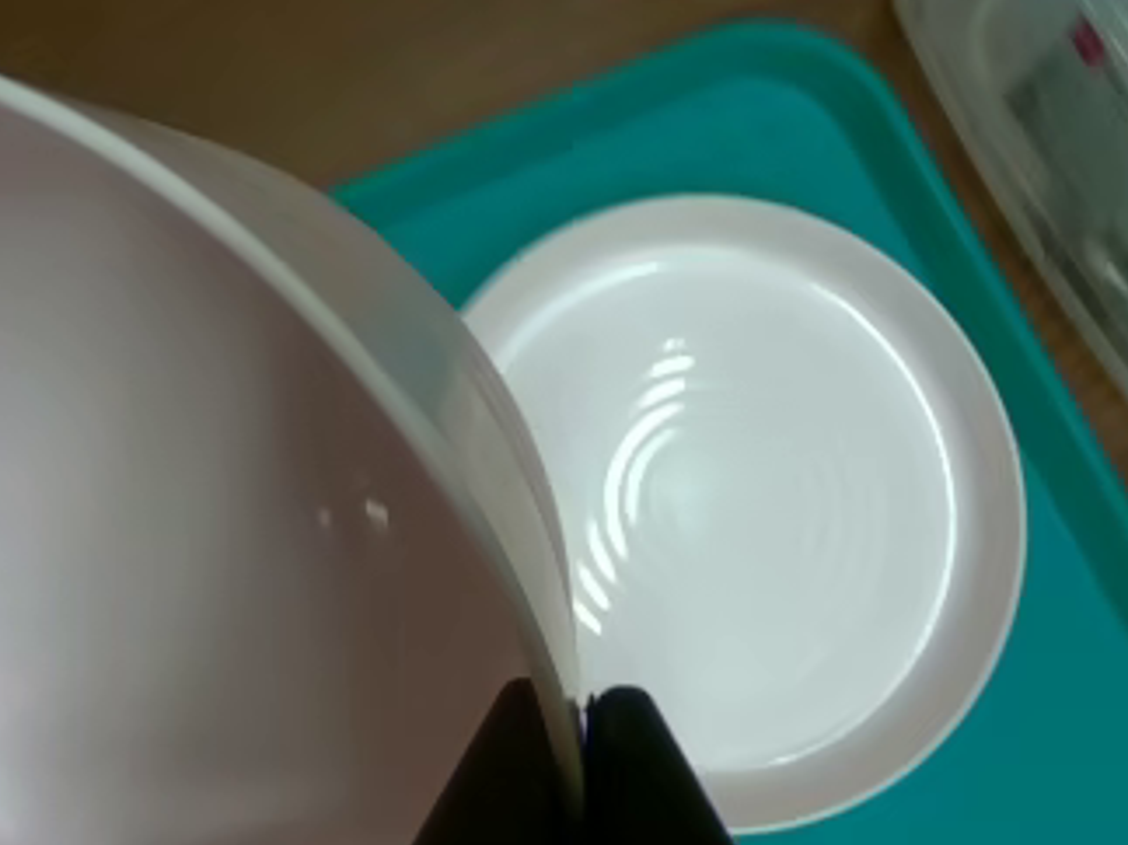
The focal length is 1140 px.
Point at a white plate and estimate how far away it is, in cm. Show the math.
Location: (738, 368)
Edges: (683, 199), (873, 791)
Span in pixels = sqrt((873 - 683)^2 + (791 - 199)^2) = 622 px
Real span ≈ 18.2 cm
Depth = focal length * real span / span in pixels = 1140 * 18.2 / 622 = 33.4 cm
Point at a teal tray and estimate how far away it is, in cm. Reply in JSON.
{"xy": [1098, 832], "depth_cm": 33.9}
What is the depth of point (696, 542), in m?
0.343
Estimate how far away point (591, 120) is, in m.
0.374
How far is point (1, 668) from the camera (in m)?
0.132
